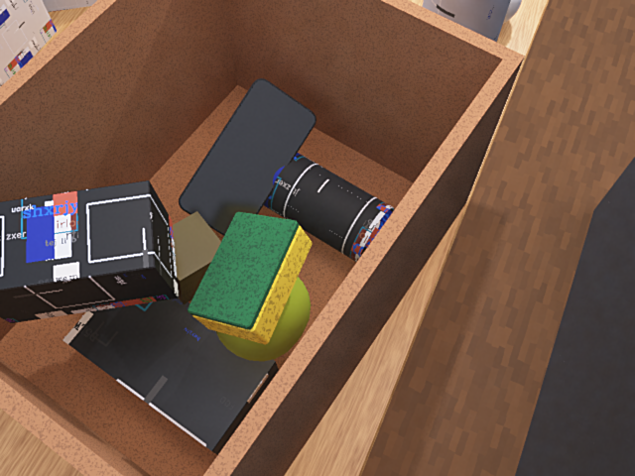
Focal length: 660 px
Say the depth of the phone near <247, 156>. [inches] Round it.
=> The distance between the camera and the phone near <247, 156> comes out to 25 inches.
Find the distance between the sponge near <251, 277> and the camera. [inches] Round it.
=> The depth of the sponge near <251, 277> is 19 inches.
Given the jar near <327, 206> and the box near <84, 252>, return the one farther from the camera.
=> In terms of distance to the camera, between the jar near <327, 206> and the box near <84, 252> the larger belongs to the jar.
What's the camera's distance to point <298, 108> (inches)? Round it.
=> Point <298, 108> appears at a camera distance of 25 inches.
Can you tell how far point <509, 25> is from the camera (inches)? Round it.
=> Relative to the camera, point <509, 25> sits at a depth of 31 inches.
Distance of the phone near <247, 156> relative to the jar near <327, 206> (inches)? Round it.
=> The 3D distance between the jar near <327, 206> and the phone near <247, 156> comes to 4 inches.
